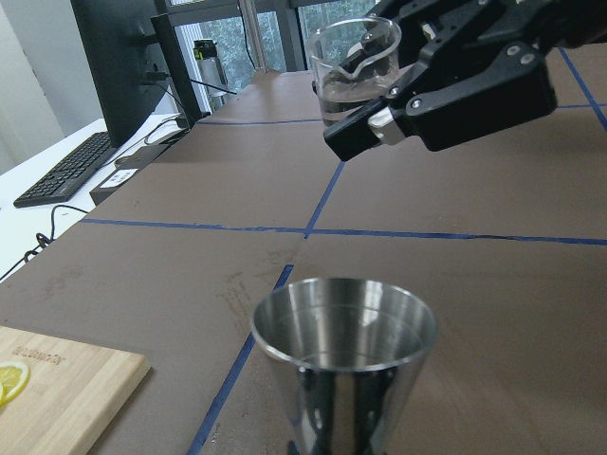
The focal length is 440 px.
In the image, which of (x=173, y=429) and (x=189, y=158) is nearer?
(x=173, y=429)

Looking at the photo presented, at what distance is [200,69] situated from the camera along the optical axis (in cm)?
125.5

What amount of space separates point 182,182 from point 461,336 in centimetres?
55.0

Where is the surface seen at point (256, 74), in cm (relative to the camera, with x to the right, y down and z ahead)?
(-13.8, -45.2, 128.2)

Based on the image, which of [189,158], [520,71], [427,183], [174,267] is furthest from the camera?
[189,158]

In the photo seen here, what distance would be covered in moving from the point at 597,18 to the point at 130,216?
25.83 inches

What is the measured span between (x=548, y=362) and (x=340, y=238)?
268 mm

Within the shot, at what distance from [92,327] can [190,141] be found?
1.779ft

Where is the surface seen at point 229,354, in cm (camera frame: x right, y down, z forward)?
(-7.1, 12.0, 42.6)

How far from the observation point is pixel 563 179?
0.576 meters

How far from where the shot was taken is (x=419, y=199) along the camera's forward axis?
59.8 cm

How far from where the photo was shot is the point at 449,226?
0.536 m

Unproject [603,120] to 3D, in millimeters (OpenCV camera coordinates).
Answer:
(474, -173, 694)

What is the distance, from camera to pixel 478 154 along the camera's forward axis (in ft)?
2.212

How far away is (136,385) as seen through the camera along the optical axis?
16.09 inches

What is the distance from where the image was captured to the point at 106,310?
514 millimetres

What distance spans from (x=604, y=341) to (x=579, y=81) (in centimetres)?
67.7

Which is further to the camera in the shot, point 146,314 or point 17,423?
point 146,314

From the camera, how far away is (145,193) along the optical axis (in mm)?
764

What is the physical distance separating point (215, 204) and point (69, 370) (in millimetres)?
330

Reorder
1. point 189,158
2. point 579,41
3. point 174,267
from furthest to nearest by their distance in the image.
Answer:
point 189,158 > point 174,267 > point 579,41

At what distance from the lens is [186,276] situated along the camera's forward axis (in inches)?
21.43
